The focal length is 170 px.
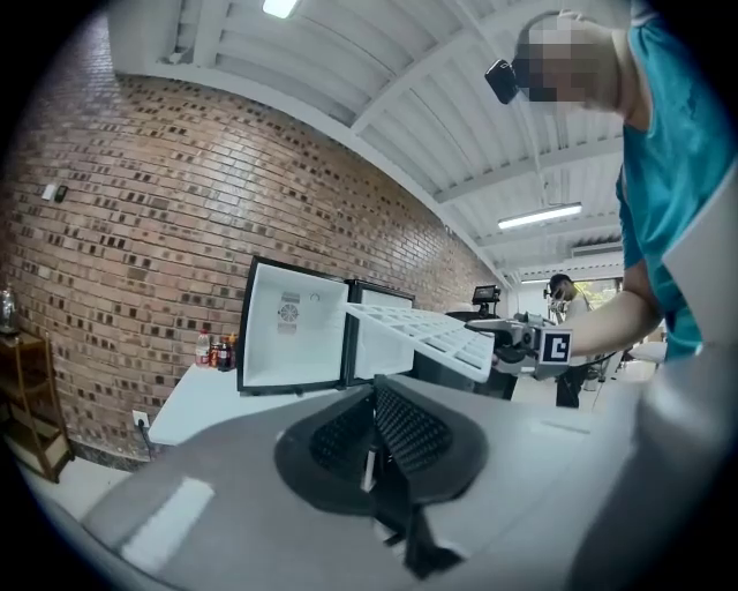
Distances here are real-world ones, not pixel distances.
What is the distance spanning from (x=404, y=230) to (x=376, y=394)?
1.683 meters

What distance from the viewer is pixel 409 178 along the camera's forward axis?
1.748 m

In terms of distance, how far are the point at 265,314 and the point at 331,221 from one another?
2.410 feet

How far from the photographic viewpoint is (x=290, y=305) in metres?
0.762

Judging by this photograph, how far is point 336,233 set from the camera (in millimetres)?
1120

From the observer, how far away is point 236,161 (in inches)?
27.37

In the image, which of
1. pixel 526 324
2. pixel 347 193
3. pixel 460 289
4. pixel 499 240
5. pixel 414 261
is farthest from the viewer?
pixel 499 240

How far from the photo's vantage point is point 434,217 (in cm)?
203.4

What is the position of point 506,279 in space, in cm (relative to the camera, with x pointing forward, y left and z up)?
(418.6, -383.9, 41.4)

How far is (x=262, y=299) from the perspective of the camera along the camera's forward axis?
684mm

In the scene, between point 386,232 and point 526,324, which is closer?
point 526,324

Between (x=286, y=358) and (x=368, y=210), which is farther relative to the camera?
(x=368, y=210)

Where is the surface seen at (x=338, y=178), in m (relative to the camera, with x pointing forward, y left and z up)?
(1.140, 0.240, 0.862)

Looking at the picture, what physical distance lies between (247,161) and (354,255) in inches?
35.99

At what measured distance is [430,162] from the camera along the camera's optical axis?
1.733m

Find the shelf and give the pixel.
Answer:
(422, 331)

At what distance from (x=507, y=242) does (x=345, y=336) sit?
390.4cm

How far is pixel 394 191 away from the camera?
155.4 cm
